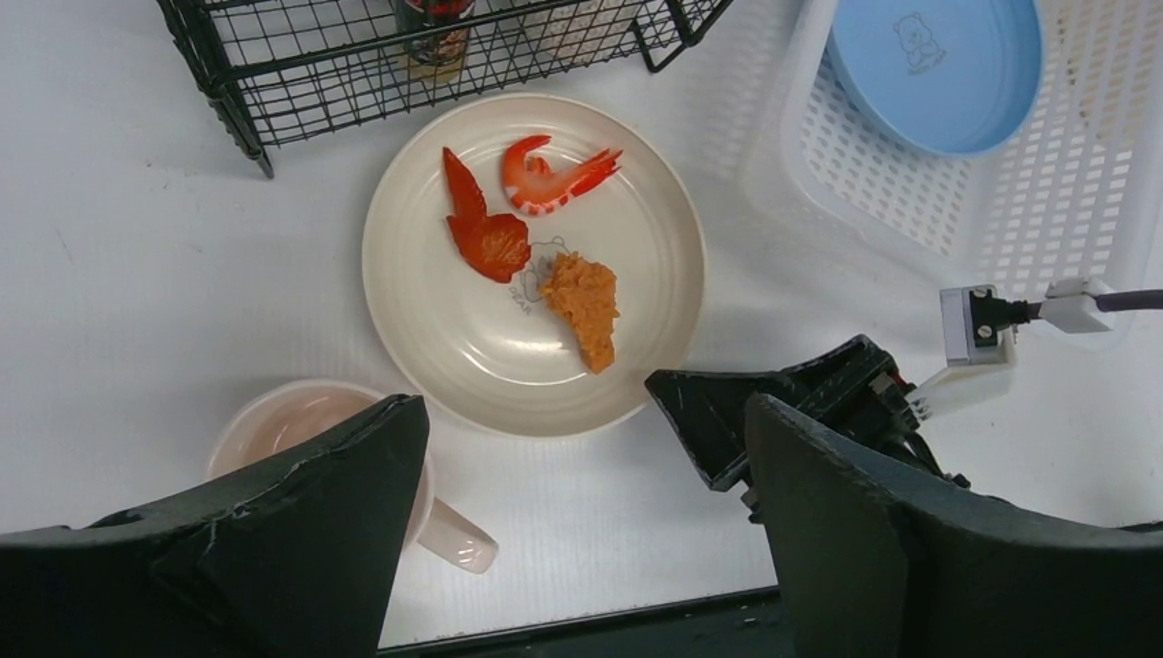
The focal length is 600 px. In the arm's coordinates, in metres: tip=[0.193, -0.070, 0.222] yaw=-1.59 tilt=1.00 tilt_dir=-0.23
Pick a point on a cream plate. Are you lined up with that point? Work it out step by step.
Cream plate: pixel (482, 348)
Where the gripper would land if lowered vertically: (481, 399)
Offset right in the image ≈ 0.000 m
Offset up in the image ≈ 0.029 m
Image right, in the arm's axes = (cos(yaw), sin(yaw)) = (cos(-1.59), sin(-1.59)) = (-0.019, -1.000)
Image up, in the arm's axes = (-sin(yaw), cos(yaw)) = (1.000, -0.019)
Move = offset right × image right + offset up × image up = 0.000 × (-0.019, -1.000) + 0.029 × (1.000, -0.019) = (0.029, -0.001) m
Target = tip + move = (0.193, -0.070) + (0.029, -0.001) = (0.222, -0.071) m
Distance to move = √(0.029² + (-0.001)²) = 0.029 m
Lined up (within 0.02 m)? 0.029 ≥ 0.02, so no
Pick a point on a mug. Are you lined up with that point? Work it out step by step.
Mug: pixel (446, 533)
Where the gripper would land if lowered vertically: (481, 399)
Offset right in the image ≈ -0.021 m
Offset up in the image ≈ -0.065 m
Image right, in the arm's axes = (cos(yaw), sin(yaw)) = (cos(-1.59), sin(-1.59)) = (-0.019, -1.000)
Image up, in the arm's axes = (-sin(yaw), cos(yaw)) = (1.000, -0.019)
Move = offset right × image right + offset up × image up = -0.021 × (-0.019, -1.000) + (-0.065) × (1.000, -0.019) = (-0.065, 0.022) m
Target = tip + move = (0.193, -0.070) + (-0.065, 0.022) = (0.128, -0.048) m
Distance to move = √((-0.065)² + 0.022²) = 0.069 m
Lined up (within 0.02 m)? 0.069 ≥ 0.02, so no
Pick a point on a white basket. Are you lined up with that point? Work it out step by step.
White basket: pixel (1027, 215)
Where the gripper would land if lowered vertically: (481, 399)
Offset right in the image ≈ 0.383 m
Offset up in the image ≈ 0.131 m
Image right, in the arm's axes = (cos(yaw), sin(yaw)) = (cos(-1.59), sin(-1.59)) = (-0.019, -1.000)
Image up, in the arm's axes = (-sin(yaw), cos(yaw)) = (1.000, -0.019)
Move = offset right × image right + offset up × image up = 0.383 × (-0.019, -1.000) + 0.131 × (1.000, -0.019) = (0.124, -0.385) m
Target = tip + move = (0.193, -0.070) + (0.124, -0.385) = (0.317, -0.455) m
Distance to move = √(0.124² + (-0.385)²) = 0.404 m
Lined up (within 0.02 m)? 0.404 ≥ 0.02, so no
